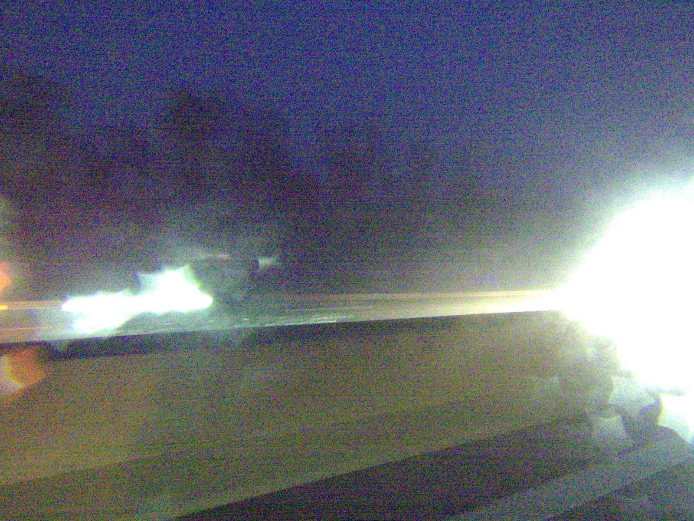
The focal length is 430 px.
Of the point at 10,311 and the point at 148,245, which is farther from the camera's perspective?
the point at 148,245

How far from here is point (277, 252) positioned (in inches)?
1988

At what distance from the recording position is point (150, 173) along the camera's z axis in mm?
75537

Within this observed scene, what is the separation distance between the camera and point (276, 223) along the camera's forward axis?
4998 centimetres

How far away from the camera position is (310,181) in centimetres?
5076

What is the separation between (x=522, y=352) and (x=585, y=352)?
105 centimetres

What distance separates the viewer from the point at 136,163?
7450 centimetres

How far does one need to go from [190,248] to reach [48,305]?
26873 millimetres

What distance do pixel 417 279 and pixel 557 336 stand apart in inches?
2151

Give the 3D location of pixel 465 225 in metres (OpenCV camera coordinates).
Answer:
(19.19, -5.49, 68.15)

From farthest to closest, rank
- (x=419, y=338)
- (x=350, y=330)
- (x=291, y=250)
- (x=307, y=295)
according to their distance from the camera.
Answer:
(x=291, y=250), (x=307, y=295), (x=350, y=330), (x=419, y=338)

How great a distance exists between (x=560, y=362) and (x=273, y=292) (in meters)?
8.26

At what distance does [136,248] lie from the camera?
4135 cm

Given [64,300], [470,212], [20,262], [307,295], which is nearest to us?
[307,295]

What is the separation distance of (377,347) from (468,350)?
0.98m

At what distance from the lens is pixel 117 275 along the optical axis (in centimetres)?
3918

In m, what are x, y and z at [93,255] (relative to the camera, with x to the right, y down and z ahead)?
(-22.77, -0.38, 39.98)

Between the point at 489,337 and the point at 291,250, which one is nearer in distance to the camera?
the point at 489,337

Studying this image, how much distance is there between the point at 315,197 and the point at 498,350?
47.8 m

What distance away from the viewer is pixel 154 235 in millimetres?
43199

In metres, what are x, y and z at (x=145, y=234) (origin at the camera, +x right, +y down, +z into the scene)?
(-19.97, -2.44, 43.73)

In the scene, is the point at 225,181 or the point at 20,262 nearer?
the point at 20,262

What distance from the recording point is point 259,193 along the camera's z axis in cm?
4904
